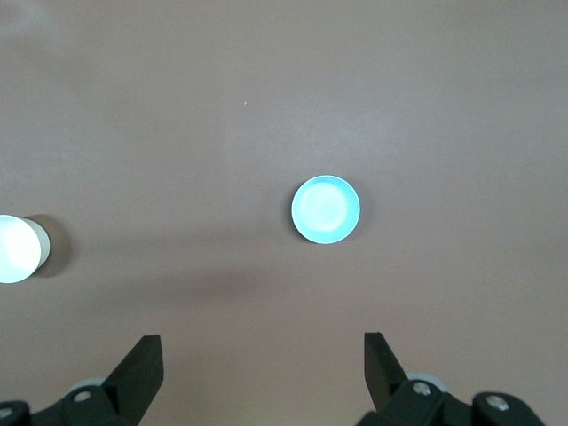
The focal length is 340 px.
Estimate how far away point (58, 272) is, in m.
0.65
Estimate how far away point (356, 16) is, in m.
0.60
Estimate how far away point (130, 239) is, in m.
0.64
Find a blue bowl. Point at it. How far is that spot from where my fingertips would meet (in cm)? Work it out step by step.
Where the fingertips would meet: pixel (263, 339), depth ≈ 16.4 cm
Blue bowl: pixel (326, 209), depth ≈ 63.9 cm
Ahead = object depth - fingertip depth = 63.9 - 16.4 = 47.5 cm
Right of the fingertips ≈ 8.5 cm
Down from the fingertips ≈ -7.0 cm
Straight-line distance = sqrt(ahead^2 + right^2 + down^2) = sqrt(47.5^2 + 8.5^2 + (-7.0)^2) = 48.8 cm
